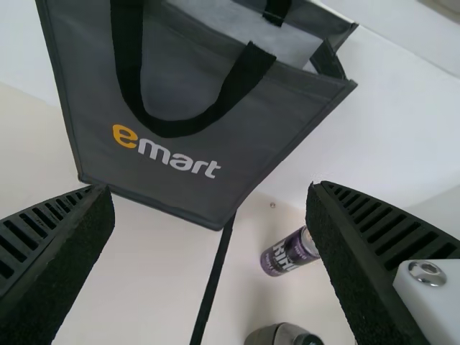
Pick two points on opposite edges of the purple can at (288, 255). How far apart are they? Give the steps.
Real size ≈ 5.2 cm
Opposite edges: (281, 240), (294, 268)
Size in pixels = √((294 − 281)² + (268 − 240)²) = 31 px
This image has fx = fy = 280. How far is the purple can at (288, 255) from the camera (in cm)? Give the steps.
Distance = focal length × real size / size in pixels = 280 × 5.2 / 31 = 47.0 cm
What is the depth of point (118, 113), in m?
0.343
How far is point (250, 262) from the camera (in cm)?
56.3
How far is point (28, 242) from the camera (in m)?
0.079
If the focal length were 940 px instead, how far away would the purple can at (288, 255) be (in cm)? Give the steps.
Distance = focal length × real size / size in pixels = 940 × 5.2 / 31 = 157.7 cm
